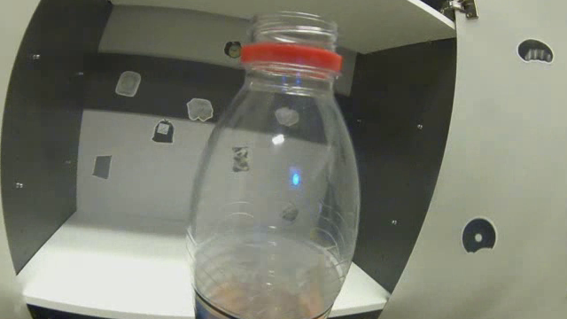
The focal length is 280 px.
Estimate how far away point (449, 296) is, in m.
0.24
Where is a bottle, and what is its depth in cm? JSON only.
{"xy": [275, 200], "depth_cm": 7.5}
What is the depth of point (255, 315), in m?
0.08
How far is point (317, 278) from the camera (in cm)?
8.3
